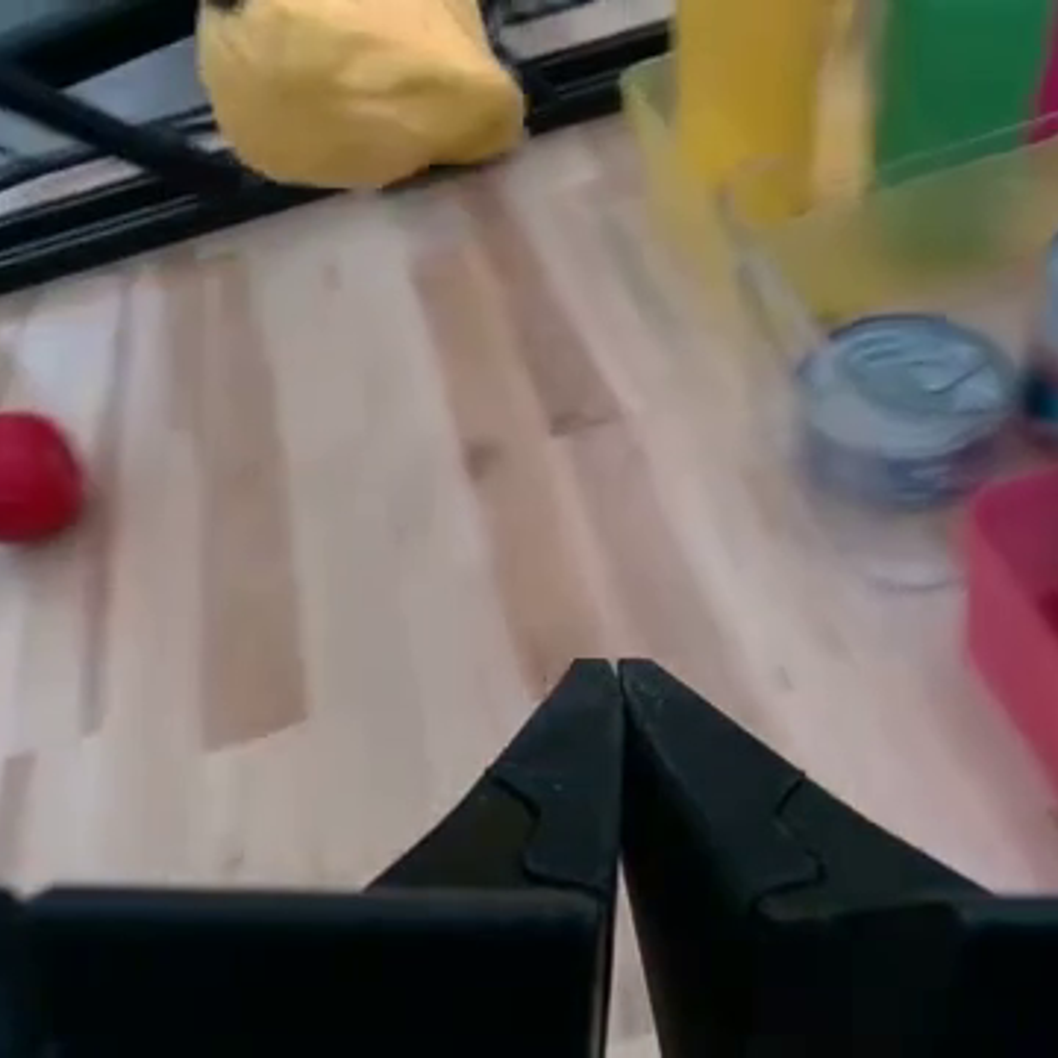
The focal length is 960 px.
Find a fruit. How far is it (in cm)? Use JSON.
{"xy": [10, 465], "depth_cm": 44.8}
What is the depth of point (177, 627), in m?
0.430
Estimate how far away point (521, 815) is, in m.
0.068
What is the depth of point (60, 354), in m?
0.586
